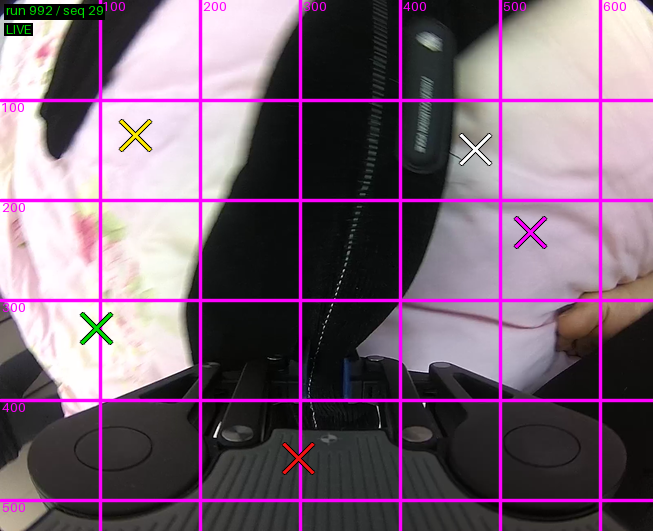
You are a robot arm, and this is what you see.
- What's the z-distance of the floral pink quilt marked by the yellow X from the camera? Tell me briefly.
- Approximately 21.9 cm.
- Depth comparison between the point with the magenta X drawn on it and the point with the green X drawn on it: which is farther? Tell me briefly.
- The point with the green X drawn on it is farther.
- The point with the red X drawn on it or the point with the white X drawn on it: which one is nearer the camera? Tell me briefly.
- Closer: the point with the red X drawn on it
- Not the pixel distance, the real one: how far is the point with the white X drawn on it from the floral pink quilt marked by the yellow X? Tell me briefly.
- About 27.1 cm apart.
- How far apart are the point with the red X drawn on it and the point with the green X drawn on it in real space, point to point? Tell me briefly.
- Roughly 38.8 cm in a straight line.
